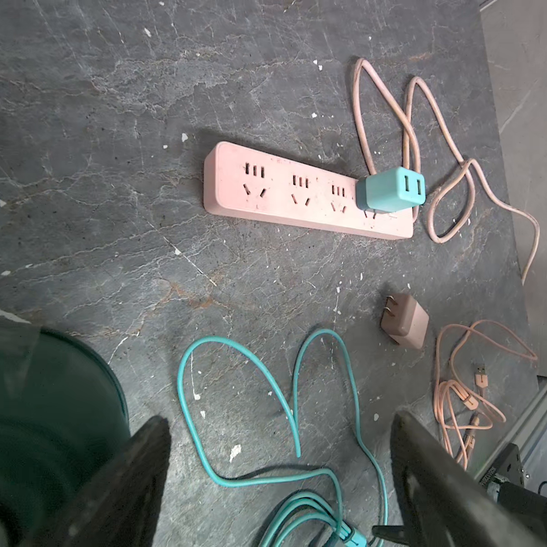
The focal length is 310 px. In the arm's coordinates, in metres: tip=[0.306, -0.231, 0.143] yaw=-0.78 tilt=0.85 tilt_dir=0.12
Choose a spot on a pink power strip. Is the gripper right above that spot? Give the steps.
Pink power strip: at (258, 187)
Going straight down, the gripper lands at: (164, 372)
Gap right in the picture ~ 0.050 m
Gap up in the picture ~ 0.120 m
Picture right, in the arm's axes = (cos(yaw), sin(yaw)) = (cos(-0.78), sin(-0.78)) = (0.711, -0.703)
Picture up, in the arm's axes = (-sin(yaw), cos(yaw)) = (0.703, 0.711)
Move = gap right * picture right + gap up * picture up = 0.050 * (0.711, -0.703) + 0.120 * (0.703, 0.711) = (0.120, 0.050) m
Target = tip + move = (0.306, -0.231) + (0.120, 0.050) = (0.426, -0.181) m
Distance to move = sqrt(0.120**2 + 0.050**2) = 0.130 m
Lined up (within 0.02 m)? 0.130 >= 0.02, so no
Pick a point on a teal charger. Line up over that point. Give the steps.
Teal charger: at (394, 190)
Going straight down, the gripper lands at: (164, 372)
Gap right in the picture ~ 0.152 m
Gap up in the picture ~ 0.126 m
Picture right, in the arm's axes = (cos(yaw), sin(yaw)) = (cos(-0.78), sin(-0.78)) = (0.711, -0.703)
Picture up, in the arm's axes = (-sin(yaw), cos(yaw)) = (0.703, 0.711)
Move = gap right * picture right + gap up * picture up = 0.152 * (0.711, -0.703) + 0.126 * (0.703, 0.711) = (0.197, -0.017) m
Target = tip + move = (0.306, -0.231) + (0.197, -0.017) = (0.503, -0.248) m
Distance to move = sqrt(0.197**2 + (-0.017)**2) = 0.198 m
Lined up to begin with (within 0.02 m)? 0.198 >= 0.02, so no
